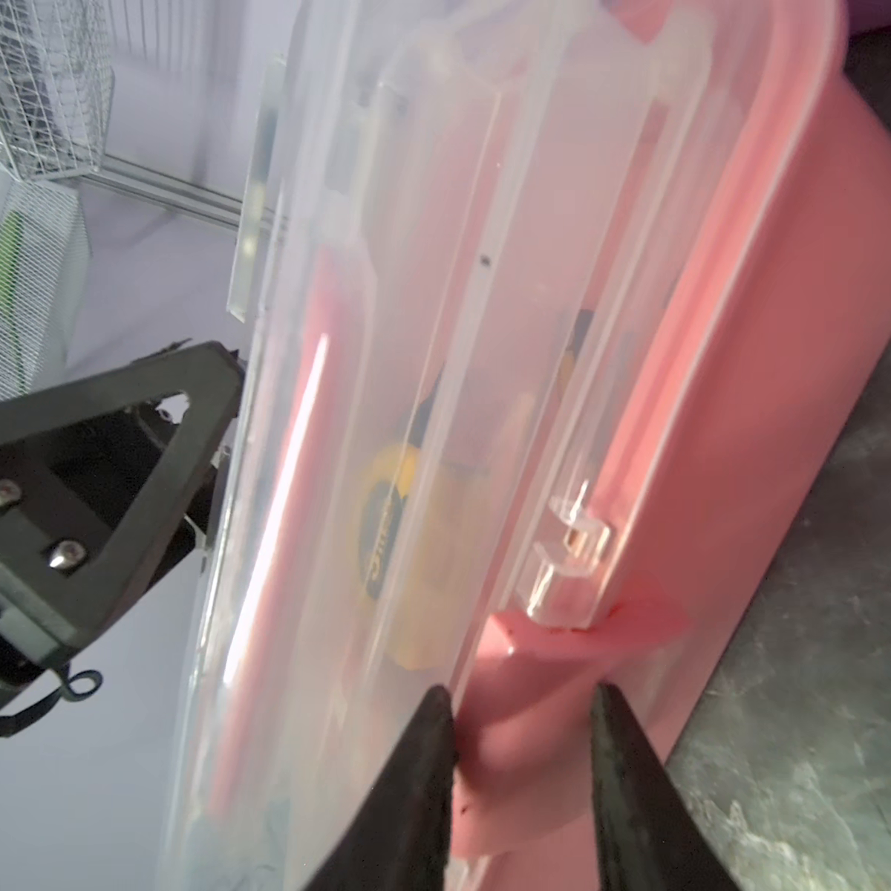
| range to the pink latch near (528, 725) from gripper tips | 11 millimetres. |
